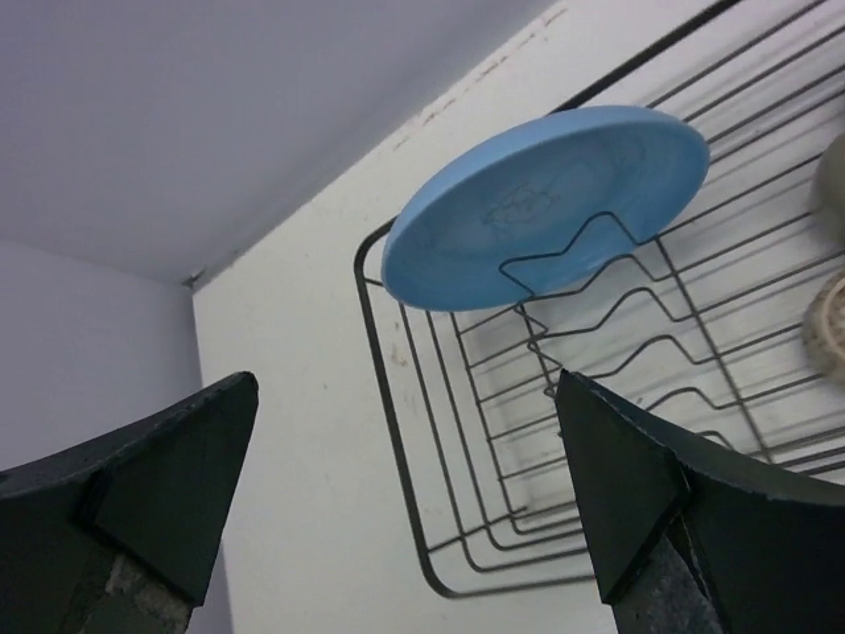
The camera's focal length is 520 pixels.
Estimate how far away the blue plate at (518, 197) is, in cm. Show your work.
True size ~ 17.7 cm
Edges: (384, 284), (692, 129)
Size in the image = sqrt((692 - 384)**2 + (284 - 129)**2) = 345 px
Depth = focal length * true size / size in the image = 520 * 17.7 / 345 = 26.7 cm
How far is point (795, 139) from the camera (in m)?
0.340
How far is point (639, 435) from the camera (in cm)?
9.9
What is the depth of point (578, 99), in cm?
32.1
